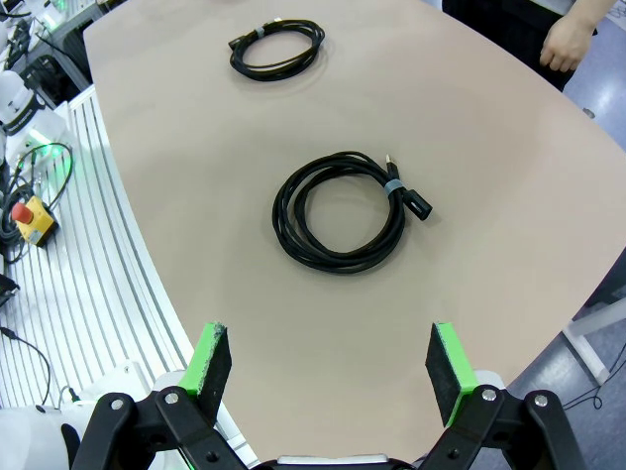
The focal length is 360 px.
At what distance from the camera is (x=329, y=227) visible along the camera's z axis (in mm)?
376

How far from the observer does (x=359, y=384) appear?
1.002 feet

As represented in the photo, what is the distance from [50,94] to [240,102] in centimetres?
232.3

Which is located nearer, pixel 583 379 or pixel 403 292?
pixel 403 292

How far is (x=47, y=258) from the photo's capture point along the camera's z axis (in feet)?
2.021

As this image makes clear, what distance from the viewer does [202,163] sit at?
0.442 meters

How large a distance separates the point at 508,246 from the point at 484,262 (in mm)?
35

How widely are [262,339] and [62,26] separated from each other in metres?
1.899

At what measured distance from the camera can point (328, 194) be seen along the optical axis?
1.290 feet

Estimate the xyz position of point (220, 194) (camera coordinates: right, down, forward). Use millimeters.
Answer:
(-110, -48, 416)

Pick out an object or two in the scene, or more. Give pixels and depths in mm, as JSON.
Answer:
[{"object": "person", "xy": [569, 41], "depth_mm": 461}]

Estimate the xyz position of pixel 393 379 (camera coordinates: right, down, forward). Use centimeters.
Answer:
(7.4, 13.1, 30.3)

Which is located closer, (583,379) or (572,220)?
(572,220)

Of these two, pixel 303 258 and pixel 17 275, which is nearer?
pixel 303 258

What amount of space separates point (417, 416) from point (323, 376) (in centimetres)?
9.5

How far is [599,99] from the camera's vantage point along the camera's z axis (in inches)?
57.43

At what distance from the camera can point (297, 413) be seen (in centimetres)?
30.2

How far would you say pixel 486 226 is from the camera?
0.350 metres
